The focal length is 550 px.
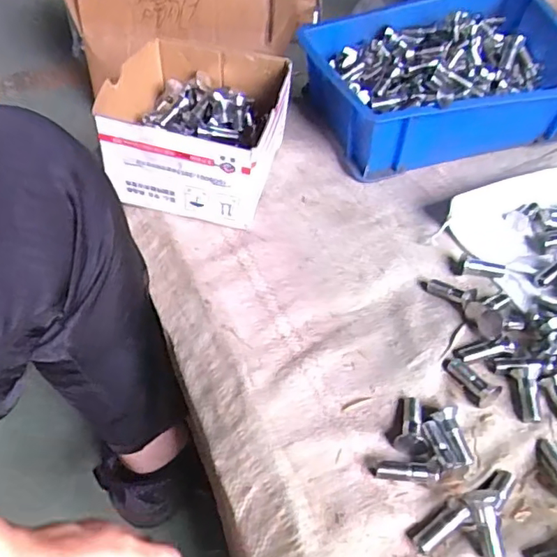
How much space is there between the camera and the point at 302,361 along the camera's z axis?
0.383 meters

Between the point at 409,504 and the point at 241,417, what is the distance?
0.112m

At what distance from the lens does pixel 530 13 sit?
0.613 m

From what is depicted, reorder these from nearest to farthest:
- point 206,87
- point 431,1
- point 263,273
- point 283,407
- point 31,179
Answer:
point 31,179, point 283,407, point 263,273, point 206,87, point 431,1

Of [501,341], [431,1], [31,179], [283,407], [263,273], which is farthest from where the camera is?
[431,1]

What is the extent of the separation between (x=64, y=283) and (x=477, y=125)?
39.1 centimetres

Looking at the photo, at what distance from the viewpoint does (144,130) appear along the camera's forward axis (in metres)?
0.412

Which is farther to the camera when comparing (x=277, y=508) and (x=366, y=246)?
(x=366, y=246)

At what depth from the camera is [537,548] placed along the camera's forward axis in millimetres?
307

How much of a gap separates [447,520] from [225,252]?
250mm

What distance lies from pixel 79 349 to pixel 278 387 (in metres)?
0.141

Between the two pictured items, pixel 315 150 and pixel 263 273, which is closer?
pixel 263 273

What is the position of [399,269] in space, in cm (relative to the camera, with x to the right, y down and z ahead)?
(10.0, -0.7, 45.5)

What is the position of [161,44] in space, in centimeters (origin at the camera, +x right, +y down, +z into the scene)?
(-10.9, -21.9, 50.7)

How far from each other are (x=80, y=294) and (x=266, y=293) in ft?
0.456

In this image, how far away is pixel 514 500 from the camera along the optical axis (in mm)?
336

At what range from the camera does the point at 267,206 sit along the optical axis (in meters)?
0.489

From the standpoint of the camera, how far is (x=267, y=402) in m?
0.353

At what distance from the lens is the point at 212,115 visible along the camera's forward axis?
0.485 meters

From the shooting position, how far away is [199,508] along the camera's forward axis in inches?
23.69

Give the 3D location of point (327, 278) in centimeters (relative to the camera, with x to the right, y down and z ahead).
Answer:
(3.9, 0.0, 44.1)

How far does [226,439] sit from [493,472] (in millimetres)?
166

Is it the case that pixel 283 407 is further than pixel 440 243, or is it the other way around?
pixel 440 243
